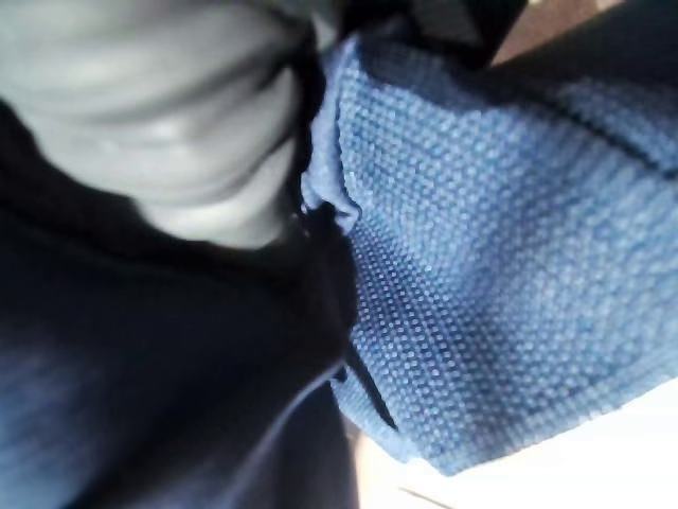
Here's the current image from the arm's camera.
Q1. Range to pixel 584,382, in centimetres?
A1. 5.7 centimetres

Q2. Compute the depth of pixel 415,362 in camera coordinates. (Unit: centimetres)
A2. 6.9 centimetres

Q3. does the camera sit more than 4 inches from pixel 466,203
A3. no

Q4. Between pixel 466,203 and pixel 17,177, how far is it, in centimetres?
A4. 8.8 centimetres

